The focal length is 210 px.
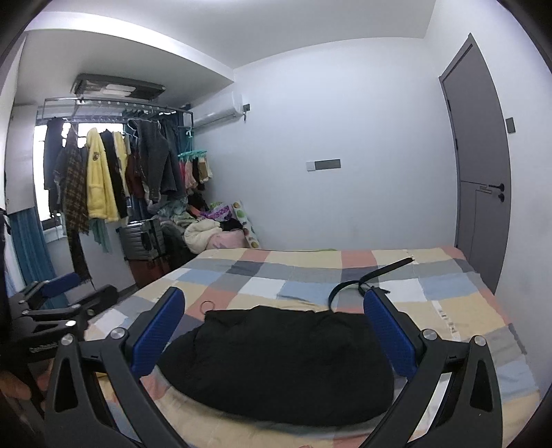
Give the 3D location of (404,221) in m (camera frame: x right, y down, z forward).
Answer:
(1.288, -0.065, 1.819)

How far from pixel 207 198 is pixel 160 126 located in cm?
114.0

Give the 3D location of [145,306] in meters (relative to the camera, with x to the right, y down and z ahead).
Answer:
(-0.624, 0.381, 0.844)

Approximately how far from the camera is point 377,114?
165.2 cm

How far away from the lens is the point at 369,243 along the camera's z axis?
202.5 centimetres

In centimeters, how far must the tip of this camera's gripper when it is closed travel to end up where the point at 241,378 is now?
42.5

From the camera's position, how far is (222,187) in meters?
2.510

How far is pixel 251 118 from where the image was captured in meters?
2.162

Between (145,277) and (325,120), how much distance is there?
2.567 m

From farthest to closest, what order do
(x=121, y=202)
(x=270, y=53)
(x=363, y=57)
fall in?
(x=270, y=53) → (x=363, y=57) → (x=121, y=202)

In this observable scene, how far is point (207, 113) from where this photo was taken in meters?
2.181

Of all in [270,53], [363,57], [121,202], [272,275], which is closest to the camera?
[272,275]

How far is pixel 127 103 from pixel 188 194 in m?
1.299

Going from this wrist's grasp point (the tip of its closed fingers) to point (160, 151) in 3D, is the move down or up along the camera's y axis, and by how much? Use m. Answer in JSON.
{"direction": "up", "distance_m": 0.724}

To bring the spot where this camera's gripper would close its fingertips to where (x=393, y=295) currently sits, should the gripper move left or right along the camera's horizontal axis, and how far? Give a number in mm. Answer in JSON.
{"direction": "right", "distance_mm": 464}

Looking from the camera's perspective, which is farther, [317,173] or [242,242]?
[242,242]

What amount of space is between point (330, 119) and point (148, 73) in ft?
6.208

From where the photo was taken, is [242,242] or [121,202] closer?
[121,202]

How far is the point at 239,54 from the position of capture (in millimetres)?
1774

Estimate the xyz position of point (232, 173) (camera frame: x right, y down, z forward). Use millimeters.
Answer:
(-486, -634, 2419)

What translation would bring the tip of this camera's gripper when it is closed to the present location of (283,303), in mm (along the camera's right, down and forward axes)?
(36, 266, 682)

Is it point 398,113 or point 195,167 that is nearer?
point 398,113

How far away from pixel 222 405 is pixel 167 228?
85.47 inches

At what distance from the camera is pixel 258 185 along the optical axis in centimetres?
233.3

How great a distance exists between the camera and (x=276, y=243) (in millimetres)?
2435

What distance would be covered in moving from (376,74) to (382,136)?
26.65 inches

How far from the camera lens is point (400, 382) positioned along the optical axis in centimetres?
34.1
